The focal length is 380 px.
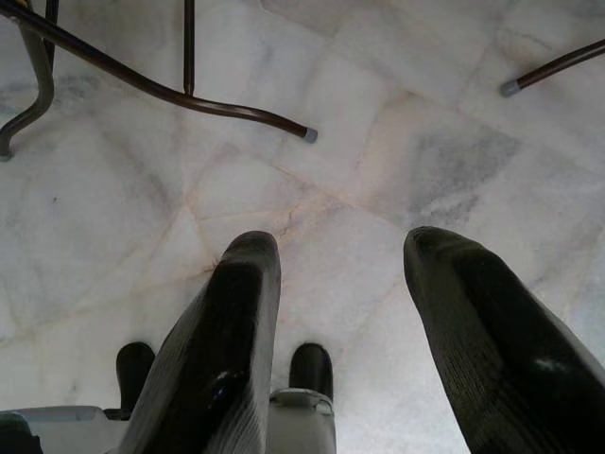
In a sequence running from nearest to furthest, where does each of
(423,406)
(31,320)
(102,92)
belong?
(423,406) → (31,320) → (102,92)

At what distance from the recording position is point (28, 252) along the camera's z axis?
0.732 meters

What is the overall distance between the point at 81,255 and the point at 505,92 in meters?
0.862

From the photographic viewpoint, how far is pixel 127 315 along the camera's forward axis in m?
0.683

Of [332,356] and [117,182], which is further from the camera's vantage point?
[117,182]

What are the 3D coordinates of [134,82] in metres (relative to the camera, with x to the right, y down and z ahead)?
(-0.250, -0.211, 0.566)

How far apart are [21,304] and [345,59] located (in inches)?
30.77

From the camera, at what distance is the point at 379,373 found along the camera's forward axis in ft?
2.048

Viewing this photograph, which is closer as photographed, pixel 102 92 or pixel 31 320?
pixel 31 320

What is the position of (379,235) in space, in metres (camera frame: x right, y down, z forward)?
(0.136, 0.019, 0.678)

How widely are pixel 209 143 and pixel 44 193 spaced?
1.139ft

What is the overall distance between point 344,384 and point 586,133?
625 millimetres

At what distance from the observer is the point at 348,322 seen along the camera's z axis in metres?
0.646

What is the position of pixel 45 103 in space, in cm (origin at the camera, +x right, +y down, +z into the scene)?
(-43.4, -20.4, 64.2)

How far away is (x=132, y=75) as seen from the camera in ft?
1.846

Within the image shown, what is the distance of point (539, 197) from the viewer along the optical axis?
674 millimetres

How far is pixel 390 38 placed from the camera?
30.87 inches

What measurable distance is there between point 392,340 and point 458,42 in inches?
23.81

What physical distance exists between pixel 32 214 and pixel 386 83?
74.5cm

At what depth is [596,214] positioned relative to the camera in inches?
25.96

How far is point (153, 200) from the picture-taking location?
0.732 meters

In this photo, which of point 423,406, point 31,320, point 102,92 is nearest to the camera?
point 423,406

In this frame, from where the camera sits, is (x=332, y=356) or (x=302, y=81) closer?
(x=332, y=356)
